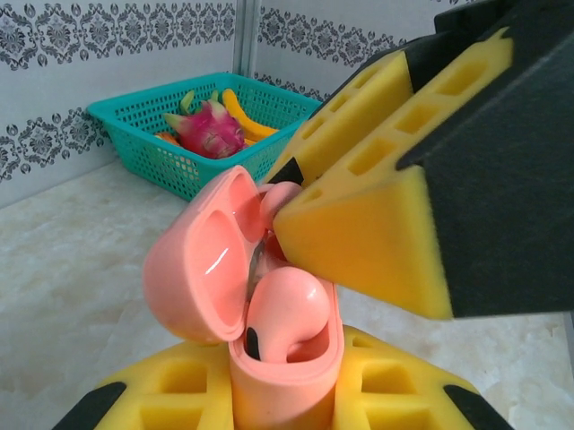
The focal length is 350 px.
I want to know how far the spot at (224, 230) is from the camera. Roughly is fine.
3 in
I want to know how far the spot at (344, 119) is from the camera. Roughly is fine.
4 in
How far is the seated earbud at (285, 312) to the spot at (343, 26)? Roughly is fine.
29 in
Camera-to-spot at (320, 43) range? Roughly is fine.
28 in
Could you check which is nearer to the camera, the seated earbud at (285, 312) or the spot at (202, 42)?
the seated earbud at (285, 312)
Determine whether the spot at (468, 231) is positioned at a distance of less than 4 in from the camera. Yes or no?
yes
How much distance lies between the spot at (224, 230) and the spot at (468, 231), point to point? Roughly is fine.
2 in
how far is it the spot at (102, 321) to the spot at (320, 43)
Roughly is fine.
25 in
